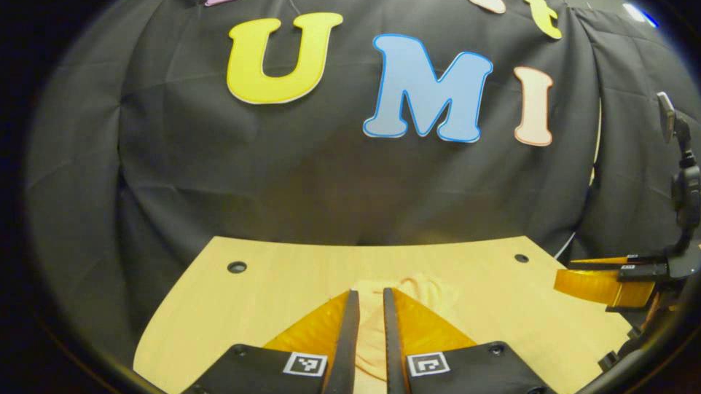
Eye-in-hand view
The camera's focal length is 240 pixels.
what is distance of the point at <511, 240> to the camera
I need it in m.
0.729 m.
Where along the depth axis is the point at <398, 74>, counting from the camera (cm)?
51.6 cm.
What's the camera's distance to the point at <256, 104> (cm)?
54.9 cm.
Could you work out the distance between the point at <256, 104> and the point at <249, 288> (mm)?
537 mm.
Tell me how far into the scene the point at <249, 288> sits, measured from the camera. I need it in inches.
19.8 in.
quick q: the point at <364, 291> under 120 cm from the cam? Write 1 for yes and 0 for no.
1
